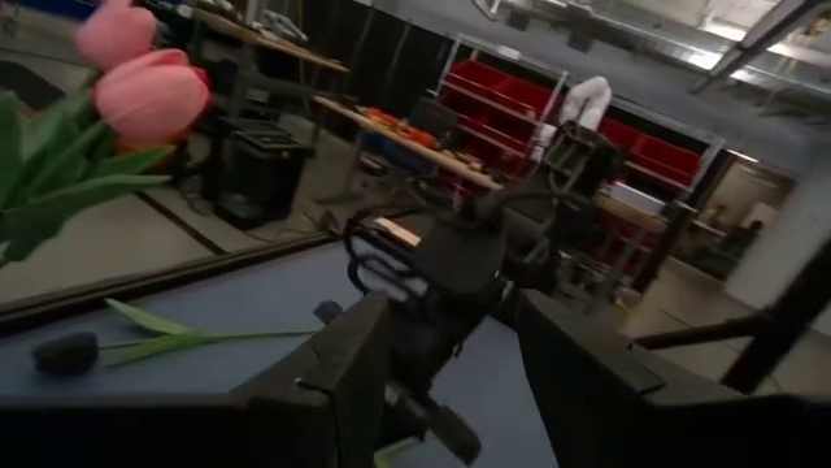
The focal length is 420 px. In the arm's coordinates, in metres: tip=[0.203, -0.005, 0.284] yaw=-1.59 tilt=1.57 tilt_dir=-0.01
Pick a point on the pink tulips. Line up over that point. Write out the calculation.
Pink tulips: at (143, 90)
Spot straight below the gripper: below the picture
Error right in the picture ≈ -0.147 m
Error up in the picture ≈ 0.106 m
Picture right, in the arm's axes = (cos(yaw), sin(yaw)) = (cos(-1.59), sin(-1.59)) = (-0.019, -1.000)
Picture up, in the arm's axes = (-sin(yaw), cos(yaw)) = (1.000, -0.019)
Move = error right × picture right + error up × picture up = -0.147 × (-0.019, -1.000) + 0.106 × (1.000, -0.019) = (0.109, 0.145) m
Target = tip + move = (0.203, -0.005) + (0.109, 0.145) = (0.312, 0.140) m
Distance to move = √(0.109² + 0.145²) = 0.181 m
Lined up before moving (within 0.02 m)? 0.181 ≥ 0.02, so no
